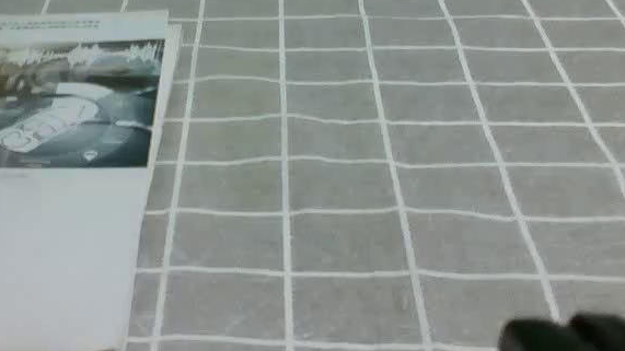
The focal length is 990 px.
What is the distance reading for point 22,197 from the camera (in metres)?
0.369

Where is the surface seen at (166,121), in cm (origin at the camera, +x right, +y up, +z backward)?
(-7.0, 2.6, -47.5)

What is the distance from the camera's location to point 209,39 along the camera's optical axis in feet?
1.806

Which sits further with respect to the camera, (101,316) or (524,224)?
(524,224)

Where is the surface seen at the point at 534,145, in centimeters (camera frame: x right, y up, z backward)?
(10.0, 1.4, -46.7)

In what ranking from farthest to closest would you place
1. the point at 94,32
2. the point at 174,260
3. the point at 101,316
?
the point at 94,32, the point at 174,260, the point at 101,316

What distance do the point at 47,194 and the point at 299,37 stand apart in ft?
0.736

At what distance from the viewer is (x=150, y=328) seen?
35.4 cm

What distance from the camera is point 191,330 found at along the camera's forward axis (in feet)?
1.163

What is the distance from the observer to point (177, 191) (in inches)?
16.74

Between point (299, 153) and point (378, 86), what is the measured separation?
0.249ft

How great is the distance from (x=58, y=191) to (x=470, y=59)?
9.98 inches

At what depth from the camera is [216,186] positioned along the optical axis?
0.430m

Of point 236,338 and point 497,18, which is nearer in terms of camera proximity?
point 236,338

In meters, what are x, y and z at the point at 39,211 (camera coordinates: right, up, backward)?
(-0.101, -0.014, -0.363)

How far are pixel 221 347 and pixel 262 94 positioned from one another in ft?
0.595

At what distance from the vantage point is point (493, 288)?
0.382 m

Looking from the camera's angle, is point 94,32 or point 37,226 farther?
point 94,32

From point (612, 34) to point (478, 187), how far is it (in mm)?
178

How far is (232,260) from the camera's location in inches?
15.28

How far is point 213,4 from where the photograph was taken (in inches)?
23.14

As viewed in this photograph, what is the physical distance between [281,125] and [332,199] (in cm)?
6.4

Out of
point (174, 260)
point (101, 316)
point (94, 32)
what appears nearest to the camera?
point (101, 316)
